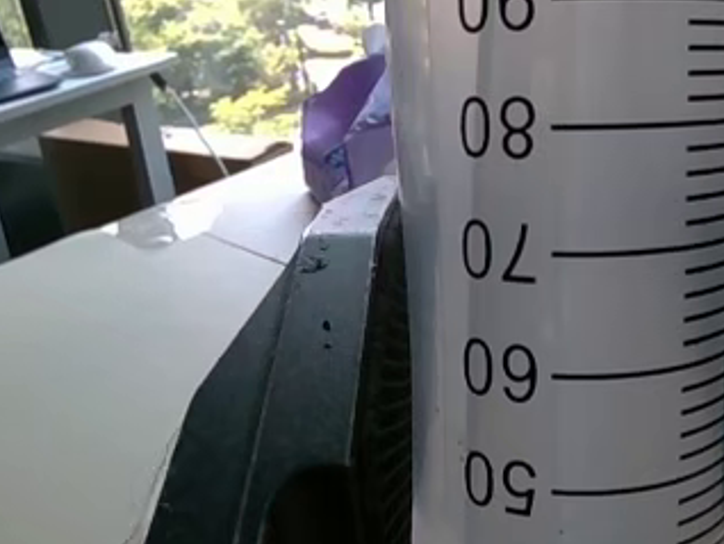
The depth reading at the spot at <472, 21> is 0.07 metres.
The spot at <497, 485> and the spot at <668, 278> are 0.02 metres apart.
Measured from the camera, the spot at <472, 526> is 0.08 metres away.
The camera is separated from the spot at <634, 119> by 0.07 metres.
